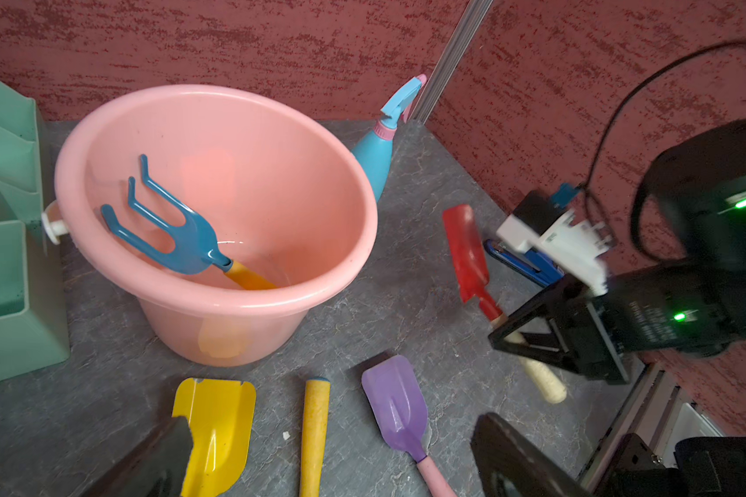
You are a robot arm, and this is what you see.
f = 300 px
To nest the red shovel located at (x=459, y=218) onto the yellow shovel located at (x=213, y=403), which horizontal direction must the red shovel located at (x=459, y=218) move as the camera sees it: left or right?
left

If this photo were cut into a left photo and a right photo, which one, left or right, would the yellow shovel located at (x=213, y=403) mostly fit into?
left

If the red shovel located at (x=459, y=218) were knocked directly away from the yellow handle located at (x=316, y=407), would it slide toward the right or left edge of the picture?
right

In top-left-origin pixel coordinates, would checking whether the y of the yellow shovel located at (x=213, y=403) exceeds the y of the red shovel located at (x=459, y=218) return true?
yes

